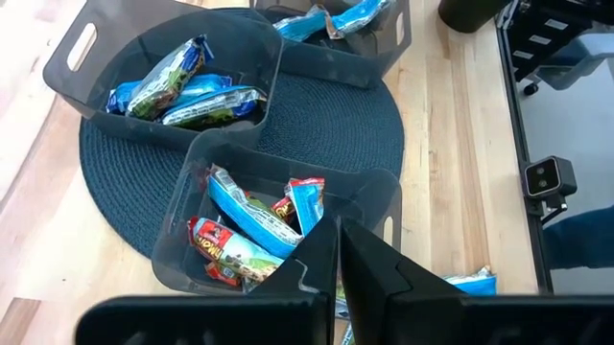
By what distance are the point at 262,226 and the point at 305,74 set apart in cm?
22.6

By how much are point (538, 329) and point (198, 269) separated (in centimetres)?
30.3

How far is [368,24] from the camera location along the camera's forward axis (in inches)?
18.92

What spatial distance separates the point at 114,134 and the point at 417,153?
36.1 centimetres

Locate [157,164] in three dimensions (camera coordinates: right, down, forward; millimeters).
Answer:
(-163, -12, 332)

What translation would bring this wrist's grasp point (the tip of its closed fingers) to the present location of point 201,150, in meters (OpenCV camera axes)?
(-0.106, -0.041, 0.167)

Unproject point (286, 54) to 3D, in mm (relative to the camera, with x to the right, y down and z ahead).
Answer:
(-29, -150, 382)

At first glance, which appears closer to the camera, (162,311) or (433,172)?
(162,311)

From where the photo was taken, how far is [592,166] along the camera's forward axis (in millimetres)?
1604

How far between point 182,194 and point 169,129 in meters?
0.082

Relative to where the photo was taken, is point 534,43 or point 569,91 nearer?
point 534,43

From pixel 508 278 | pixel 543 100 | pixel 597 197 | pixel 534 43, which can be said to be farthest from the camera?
pixel 543 100

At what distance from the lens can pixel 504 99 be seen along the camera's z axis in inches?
19.11

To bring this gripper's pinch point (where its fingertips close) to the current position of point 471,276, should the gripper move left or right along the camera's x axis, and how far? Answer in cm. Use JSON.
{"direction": "right", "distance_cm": 16.9}

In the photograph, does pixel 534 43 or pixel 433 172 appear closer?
pixel 433 172

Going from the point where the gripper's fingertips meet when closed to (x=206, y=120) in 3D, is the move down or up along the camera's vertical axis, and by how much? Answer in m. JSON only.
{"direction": "up", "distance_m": 0.081}

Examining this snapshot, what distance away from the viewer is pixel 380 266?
69 mm

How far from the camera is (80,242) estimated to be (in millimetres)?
292

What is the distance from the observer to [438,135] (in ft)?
1.415

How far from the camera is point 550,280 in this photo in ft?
1.242

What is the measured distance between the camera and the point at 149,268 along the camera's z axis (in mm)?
296

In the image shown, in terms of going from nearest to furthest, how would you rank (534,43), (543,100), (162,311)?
1. (162,311)
2. (534,43)
3. (543,100)

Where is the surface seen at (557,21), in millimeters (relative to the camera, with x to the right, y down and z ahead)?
(503, -313, 623)

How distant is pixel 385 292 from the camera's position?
60mm

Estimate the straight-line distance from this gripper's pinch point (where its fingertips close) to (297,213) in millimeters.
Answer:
188

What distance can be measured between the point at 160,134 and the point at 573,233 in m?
1.037

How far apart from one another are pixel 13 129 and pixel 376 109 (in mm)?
414
